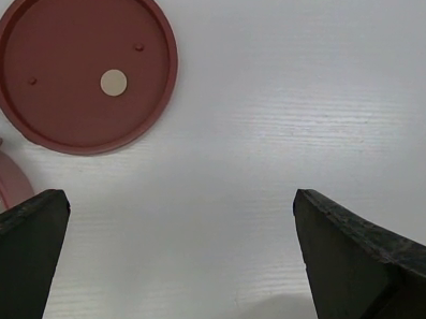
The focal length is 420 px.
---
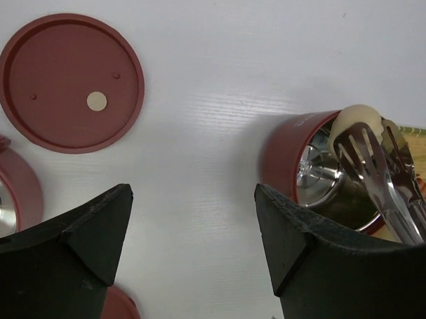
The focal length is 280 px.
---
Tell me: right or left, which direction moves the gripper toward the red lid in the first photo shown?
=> left
